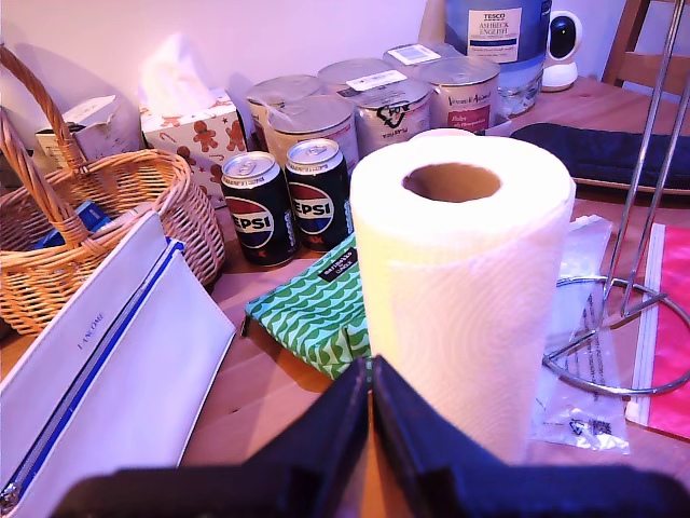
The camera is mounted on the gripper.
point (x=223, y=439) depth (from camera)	0.37 m
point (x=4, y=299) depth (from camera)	0.41 m
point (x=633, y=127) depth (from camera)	0.64 m
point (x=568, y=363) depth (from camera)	0.38 m
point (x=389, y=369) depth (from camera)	0.12 m
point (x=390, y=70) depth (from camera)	0.62 m
